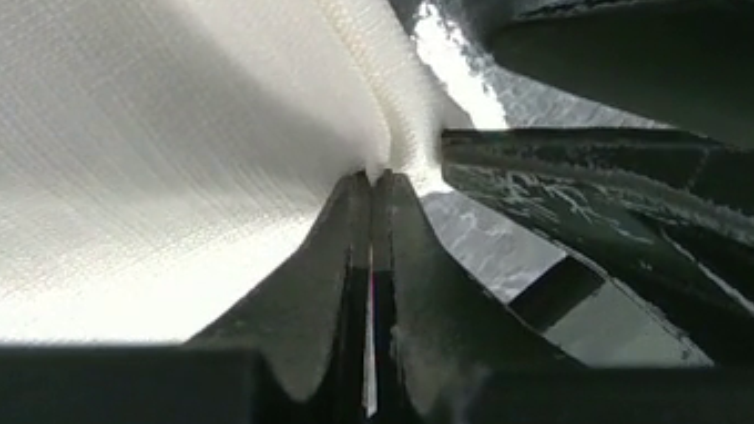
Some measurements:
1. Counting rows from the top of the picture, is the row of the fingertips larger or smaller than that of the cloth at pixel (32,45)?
The row number is larger for the fingertips.
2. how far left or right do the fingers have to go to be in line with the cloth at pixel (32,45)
Roughly 4 centimetres left for the cloth at pixel (32,45).
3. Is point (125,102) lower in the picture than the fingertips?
No.
